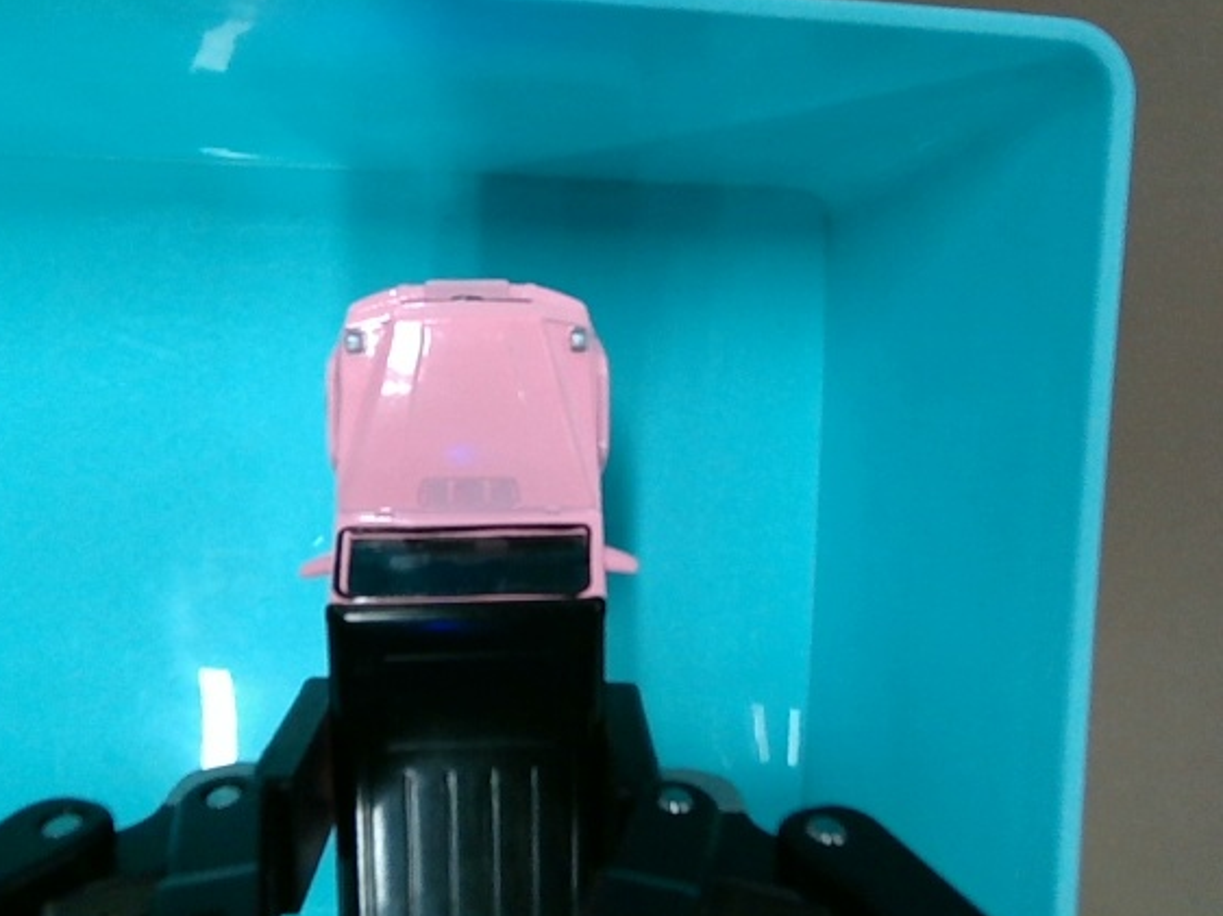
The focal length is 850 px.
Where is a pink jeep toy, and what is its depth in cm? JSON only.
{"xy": [466, 384], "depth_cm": 14.9}
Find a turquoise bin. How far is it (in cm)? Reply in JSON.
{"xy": [127, 168], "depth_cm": 23.6}
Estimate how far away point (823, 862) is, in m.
0.101
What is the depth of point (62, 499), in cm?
23.9
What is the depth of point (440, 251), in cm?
24.9
